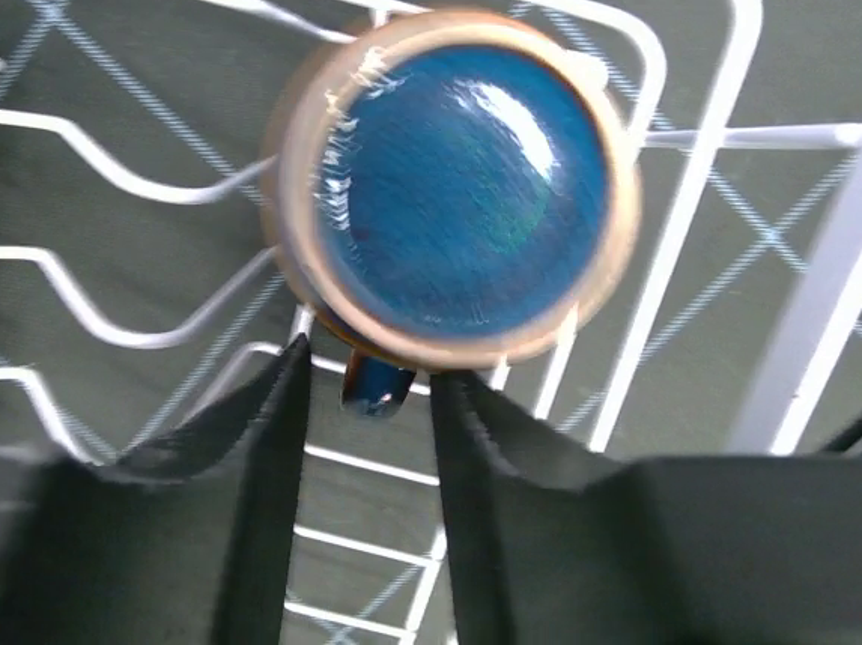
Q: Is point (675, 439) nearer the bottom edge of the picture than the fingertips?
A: yes
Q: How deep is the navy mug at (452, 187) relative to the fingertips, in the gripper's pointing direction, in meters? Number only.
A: 0.009
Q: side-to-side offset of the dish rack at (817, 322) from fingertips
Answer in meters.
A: 0.147 to the right
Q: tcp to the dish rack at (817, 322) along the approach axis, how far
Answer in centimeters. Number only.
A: 3.3
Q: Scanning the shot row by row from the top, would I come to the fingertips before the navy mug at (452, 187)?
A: no
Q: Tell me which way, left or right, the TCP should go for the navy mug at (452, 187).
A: right
